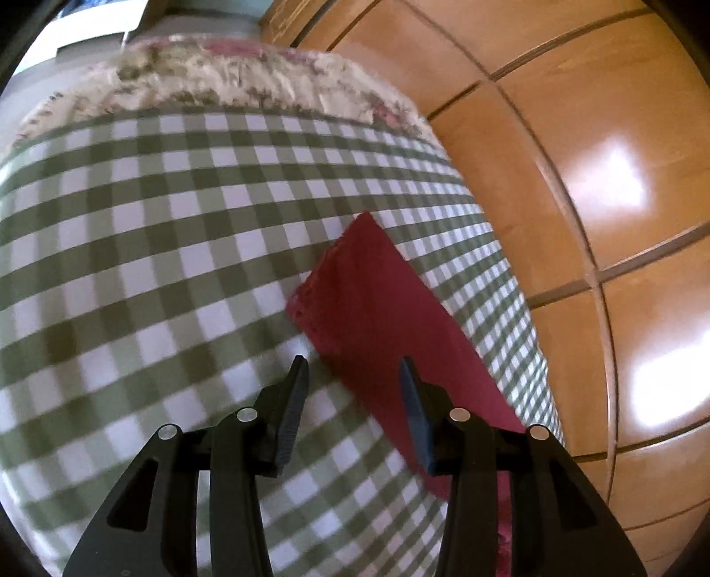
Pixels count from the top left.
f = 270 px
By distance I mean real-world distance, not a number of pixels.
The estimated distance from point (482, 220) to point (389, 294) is two hundred fifty-seven millimetres.
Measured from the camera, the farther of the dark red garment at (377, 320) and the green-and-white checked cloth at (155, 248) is the dark red garment.
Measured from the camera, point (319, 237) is one hundred sixty-four millimetres away.
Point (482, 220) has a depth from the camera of three hundred fifty-three millimetres.
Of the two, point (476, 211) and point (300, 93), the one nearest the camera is point (300, 93).
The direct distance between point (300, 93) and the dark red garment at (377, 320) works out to two hundred seventeen millimetres.
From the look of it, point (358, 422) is one hundred forty millimetres from the camera.
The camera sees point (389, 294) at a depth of one hundred eighty-two millimetres.
